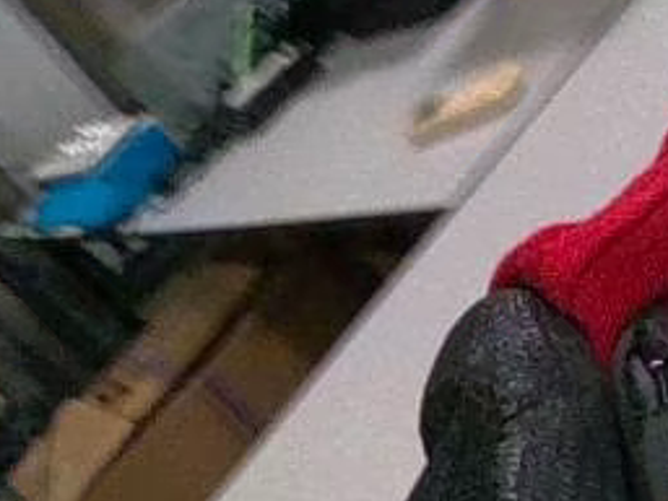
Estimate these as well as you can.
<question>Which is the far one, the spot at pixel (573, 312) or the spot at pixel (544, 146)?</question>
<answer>The spot at pixel (544, 146).</answer>
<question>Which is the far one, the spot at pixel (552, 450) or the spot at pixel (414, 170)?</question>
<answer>The spot at pixel (414, 170).</answer>
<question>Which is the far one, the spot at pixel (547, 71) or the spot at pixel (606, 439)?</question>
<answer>The spot at pixel (547, 71).</answer>
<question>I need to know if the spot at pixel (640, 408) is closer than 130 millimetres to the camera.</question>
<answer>Yes.</answer>
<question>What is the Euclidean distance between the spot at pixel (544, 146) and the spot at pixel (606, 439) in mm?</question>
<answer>751 millimetres.</answer>
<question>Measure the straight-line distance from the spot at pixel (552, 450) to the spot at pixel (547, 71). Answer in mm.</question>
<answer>855 millimetres.</answer>
